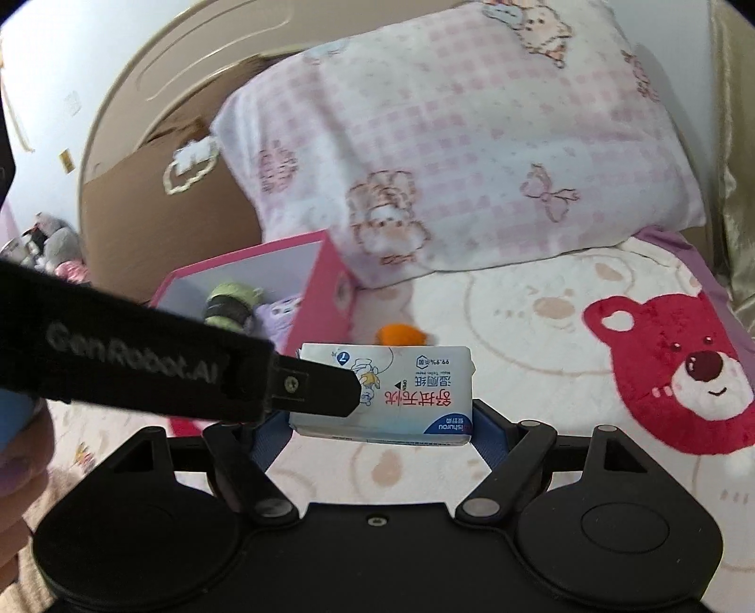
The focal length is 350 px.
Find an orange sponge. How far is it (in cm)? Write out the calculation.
Location: (394, 335)
Opposite edges: (376, 334), (426, 334)
Size in the image = 426 - 376 = 50 px
Real size ~ 5.5 cm
Distance from the camera = focal length * real size / size in the image = 350 * 5.5 / 50 = 38.5 cm
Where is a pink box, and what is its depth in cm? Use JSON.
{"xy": [318, 279], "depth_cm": 37.4}
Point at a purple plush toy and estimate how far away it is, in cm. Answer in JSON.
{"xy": [276, 316], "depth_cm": 44.9}
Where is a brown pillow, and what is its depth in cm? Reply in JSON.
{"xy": [140, 233], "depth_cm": 60.3}
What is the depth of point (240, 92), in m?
0.439
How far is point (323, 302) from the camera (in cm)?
37.9
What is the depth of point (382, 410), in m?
0.134
